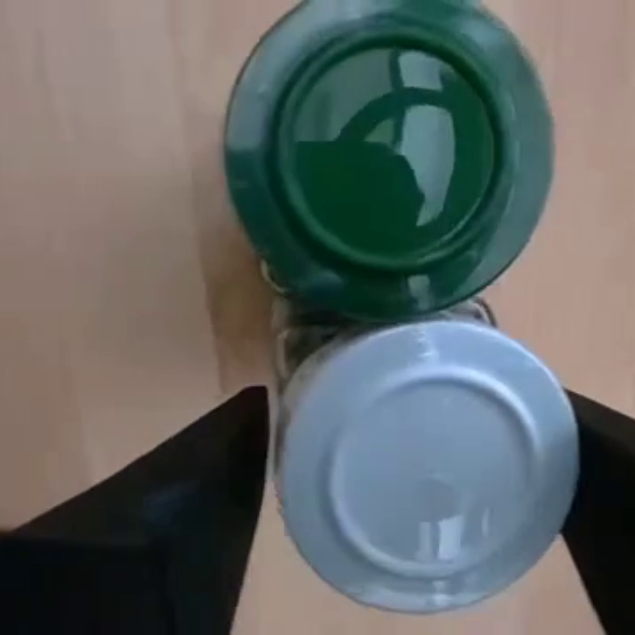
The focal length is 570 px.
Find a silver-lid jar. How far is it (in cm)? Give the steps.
Position in the image: (427, 463)
Edge pixels: (280, 499), (578, 434)
Size in the image = sqrt((578 - 280)^2 + (499 - 434)^2) = 305 px
True size ≈ 4.4 cm
Depth = focal length * true size / size in the image = 570 * 4.4 / 305 = 8.2 cm
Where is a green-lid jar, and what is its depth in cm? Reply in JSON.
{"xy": [385, 156], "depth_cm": 7.7}
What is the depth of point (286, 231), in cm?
7.9
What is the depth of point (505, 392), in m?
0.080
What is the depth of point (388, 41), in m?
0.075
